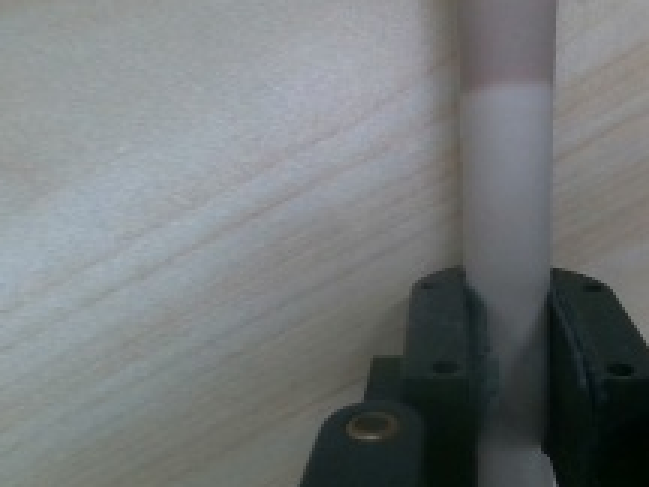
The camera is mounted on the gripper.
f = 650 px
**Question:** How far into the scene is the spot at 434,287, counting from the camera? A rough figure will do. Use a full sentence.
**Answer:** Looking through the camera, the spot at 434,287 is about 3 inches away.

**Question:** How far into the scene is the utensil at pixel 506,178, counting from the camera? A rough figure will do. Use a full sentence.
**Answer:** Looking through the camera, the utensil at pixel 506,178 is about 3 inches away.

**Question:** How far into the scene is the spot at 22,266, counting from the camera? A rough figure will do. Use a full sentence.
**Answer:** Looking through the camera, the spot at 22,266 is about 4 inches away.

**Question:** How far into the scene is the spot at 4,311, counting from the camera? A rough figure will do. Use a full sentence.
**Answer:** Looking through the camera, the spot at 4,311 is about 4 inches away.

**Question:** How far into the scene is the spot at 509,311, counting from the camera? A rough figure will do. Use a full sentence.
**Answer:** Looking through the camera, the spot at 509,311 is about 3 inches away.

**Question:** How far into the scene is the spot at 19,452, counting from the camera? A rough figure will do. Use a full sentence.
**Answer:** Looking through the camera, the spot at 19,452 is about 4 inches away.

